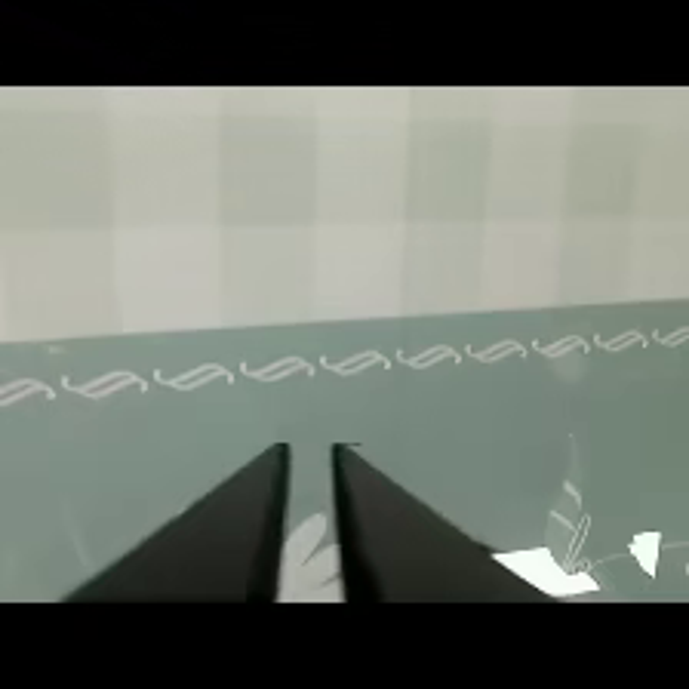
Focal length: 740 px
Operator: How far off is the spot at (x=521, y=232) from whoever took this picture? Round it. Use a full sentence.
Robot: The spot at (x=521, y=232) has a depth from the camera of 33 centimeters.
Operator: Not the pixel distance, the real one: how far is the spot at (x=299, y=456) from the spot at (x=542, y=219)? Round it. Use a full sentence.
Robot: The distance from the spot at (x=299, y=456) to the spot at (x=542, y=219) is 15 centimeters.
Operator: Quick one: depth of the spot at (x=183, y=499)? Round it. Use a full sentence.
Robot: As far as I can tell, the spot at (x=183, y=499) is 31 centimeters from the camera.
